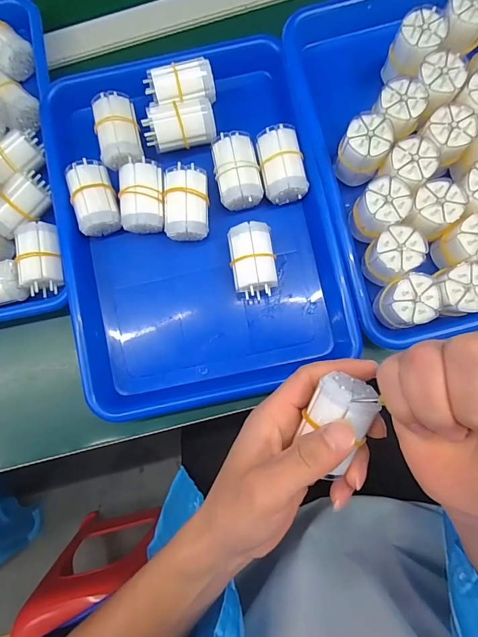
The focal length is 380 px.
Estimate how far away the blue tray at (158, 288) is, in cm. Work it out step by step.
Edges: (158, 58), (231, 401)
Actual span: about 33.1 cm
Span in pixels = sqrt((231 - 158)^2 + (401 - 58)^2) = 351 px
Distance from the camera = focal length * actual span / span in pixels = 380 * 33.1 / 351 = 35.8 cm
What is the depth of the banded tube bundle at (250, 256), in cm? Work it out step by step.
Edges: (248, 222), (258, 300)
Actual span: about 7.2 cm
Span in pixels = sqrt((258 - 248)^2 + (300 - 222)^2) = 79 px
Distance from the camera = focal length * actual span / span in pixels = 380 * 7.2 / 79 = 34.6 cm
